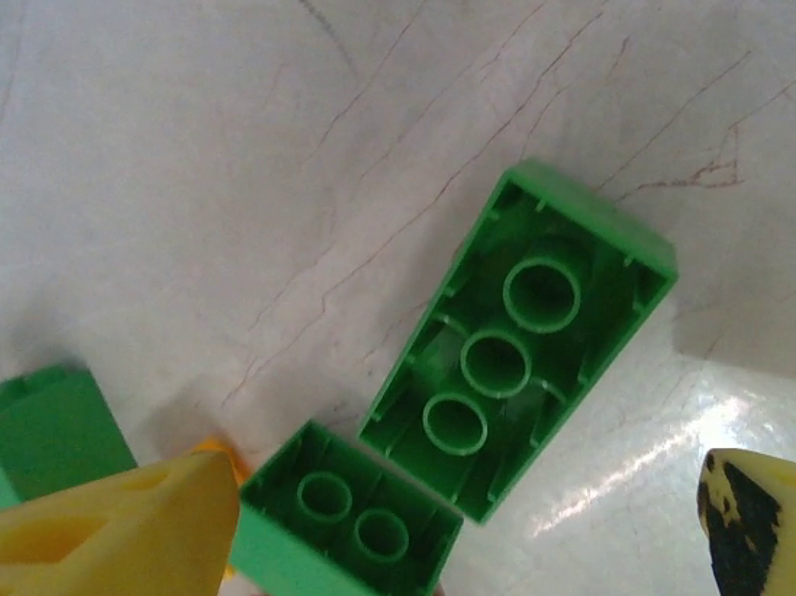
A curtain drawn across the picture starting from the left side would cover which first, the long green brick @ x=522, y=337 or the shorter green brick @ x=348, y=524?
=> the shorter green brick
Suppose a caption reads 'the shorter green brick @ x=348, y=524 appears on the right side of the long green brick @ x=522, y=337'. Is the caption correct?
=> no
